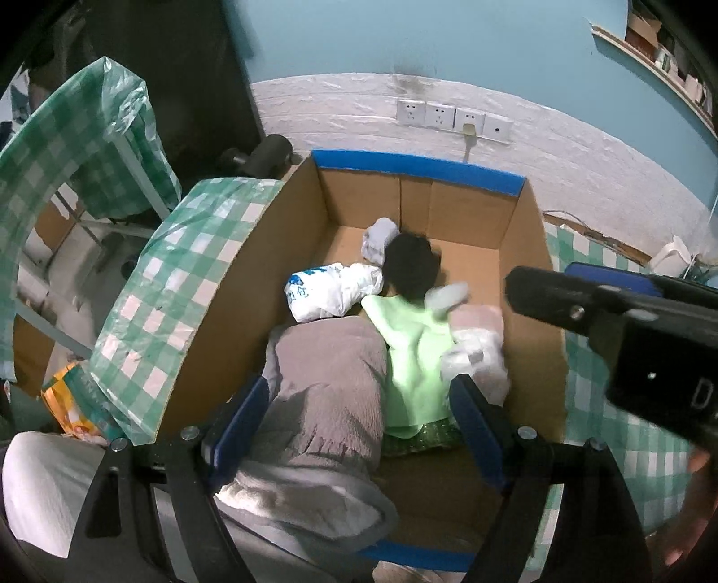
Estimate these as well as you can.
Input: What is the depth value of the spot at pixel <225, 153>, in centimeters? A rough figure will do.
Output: Roughly 69 cm.
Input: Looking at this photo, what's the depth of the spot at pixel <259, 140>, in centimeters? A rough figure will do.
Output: It's roughly 80 cm from the lens.
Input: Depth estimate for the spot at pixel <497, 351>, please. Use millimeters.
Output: 196 mm, roughly.
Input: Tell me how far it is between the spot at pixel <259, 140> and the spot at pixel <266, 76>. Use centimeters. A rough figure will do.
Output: Estimated: 24 cm.
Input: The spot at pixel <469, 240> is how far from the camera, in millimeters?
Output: Looks like 290 mm.
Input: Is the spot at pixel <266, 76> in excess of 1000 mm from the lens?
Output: no
